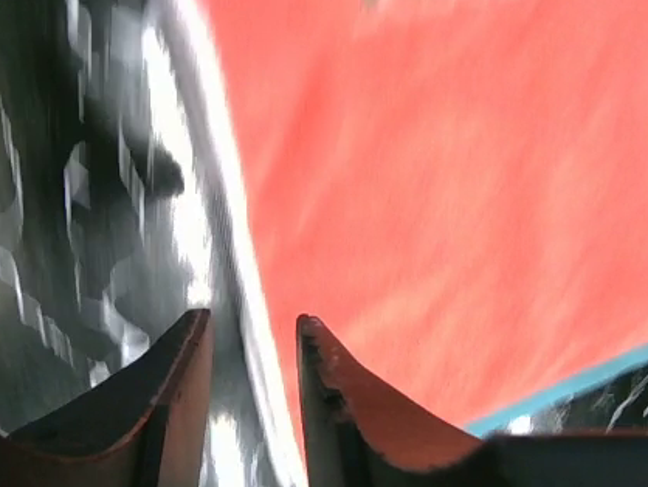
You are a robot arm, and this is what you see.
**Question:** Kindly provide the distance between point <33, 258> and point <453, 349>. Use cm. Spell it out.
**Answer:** Seventeen centimetres

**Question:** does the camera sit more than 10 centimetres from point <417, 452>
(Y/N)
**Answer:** N

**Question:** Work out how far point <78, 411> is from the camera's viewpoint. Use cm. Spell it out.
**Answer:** Eight centimetres

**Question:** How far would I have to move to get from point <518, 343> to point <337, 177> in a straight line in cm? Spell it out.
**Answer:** Twelve centimetres

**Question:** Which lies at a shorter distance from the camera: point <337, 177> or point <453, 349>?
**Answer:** Point <337, 177>

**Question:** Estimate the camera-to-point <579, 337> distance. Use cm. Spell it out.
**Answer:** Twenty-nine centimetres

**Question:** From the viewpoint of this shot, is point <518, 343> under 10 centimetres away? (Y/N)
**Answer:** N

